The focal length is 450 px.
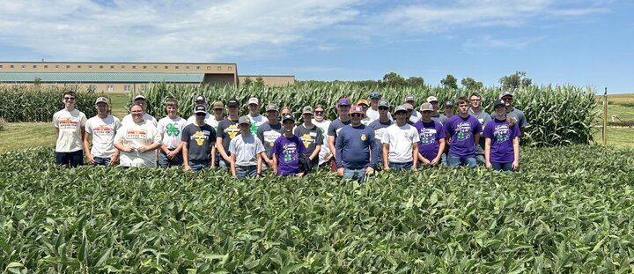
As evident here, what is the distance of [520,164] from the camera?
8492 mm

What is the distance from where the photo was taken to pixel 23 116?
93.5 feet

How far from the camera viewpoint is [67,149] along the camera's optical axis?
25.3 feet

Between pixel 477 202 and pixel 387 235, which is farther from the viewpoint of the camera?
pixel 477 202

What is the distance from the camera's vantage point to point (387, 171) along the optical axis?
224 inches

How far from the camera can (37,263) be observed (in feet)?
8.18

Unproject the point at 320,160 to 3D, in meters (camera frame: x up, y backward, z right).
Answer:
(-0.42, -7.93, 0.07)

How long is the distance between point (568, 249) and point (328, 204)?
1769mm

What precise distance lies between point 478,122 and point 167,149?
537 centimetres

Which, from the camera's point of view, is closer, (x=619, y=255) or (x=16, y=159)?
(x=619, y=255)

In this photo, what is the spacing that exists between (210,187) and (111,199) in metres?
1.05

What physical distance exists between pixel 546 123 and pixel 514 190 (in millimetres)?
12046

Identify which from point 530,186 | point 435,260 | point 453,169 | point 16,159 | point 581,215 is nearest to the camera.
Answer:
point 435,260

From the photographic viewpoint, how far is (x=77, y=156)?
25.9ft

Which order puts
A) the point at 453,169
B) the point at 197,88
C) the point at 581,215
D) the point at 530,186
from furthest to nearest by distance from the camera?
the point at 197,88 → the point at 453,169 → the point at 530,186 → the point at 581,215

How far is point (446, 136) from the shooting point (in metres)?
7.63

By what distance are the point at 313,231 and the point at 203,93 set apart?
11.1 m

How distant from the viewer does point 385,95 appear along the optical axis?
14555 mm

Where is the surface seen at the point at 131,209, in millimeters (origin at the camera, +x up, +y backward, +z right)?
(-587, -3623, -1506)

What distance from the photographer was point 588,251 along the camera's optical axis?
2.80 meters

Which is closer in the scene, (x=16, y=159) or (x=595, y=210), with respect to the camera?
(x=595, y=210)

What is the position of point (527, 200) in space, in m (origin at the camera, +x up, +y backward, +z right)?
(-0.55, -3.90, 1.84)

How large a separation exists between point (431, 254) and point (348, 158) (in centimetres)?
387
